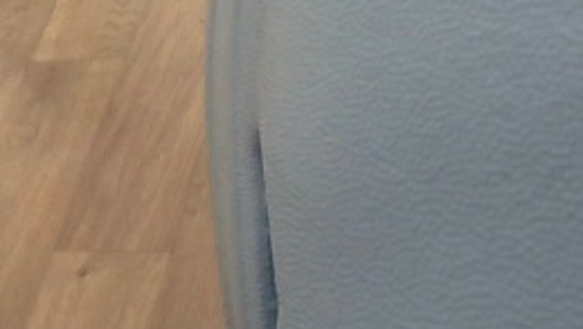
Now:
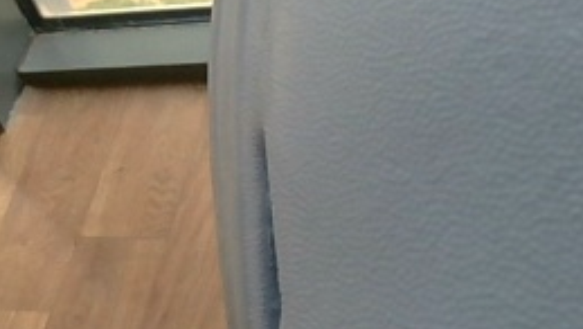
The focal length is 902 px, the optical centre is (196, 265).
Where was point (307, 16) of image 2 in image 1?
moved
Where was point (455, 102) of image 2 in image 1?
moved
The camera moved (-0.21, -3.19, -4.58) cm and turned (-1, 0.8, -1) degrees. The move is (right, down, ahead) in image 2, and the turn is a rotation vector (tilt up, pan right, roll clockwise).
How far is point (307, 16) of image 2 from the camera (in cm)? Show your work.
In image 1: it moved, so can't triangulate
Estimated depth ~ 7.7 cm
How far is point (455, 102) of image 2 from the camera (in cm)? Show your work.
In image 1: it moved, so can't triangulate
Estimated depth ~ 6.6 cm
